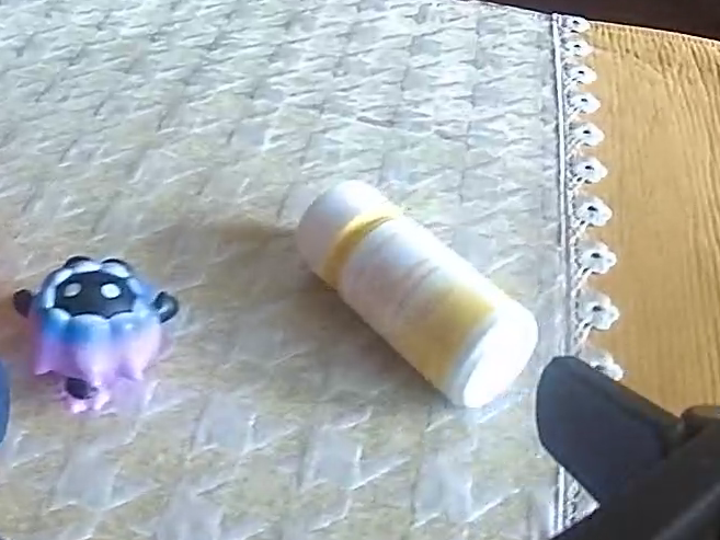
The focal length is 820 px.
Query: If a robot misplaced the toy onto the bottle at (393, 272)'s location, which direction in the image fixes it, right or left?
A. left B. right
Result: A. left
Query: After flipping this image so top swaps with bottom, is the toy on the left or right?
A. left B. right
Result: A. left
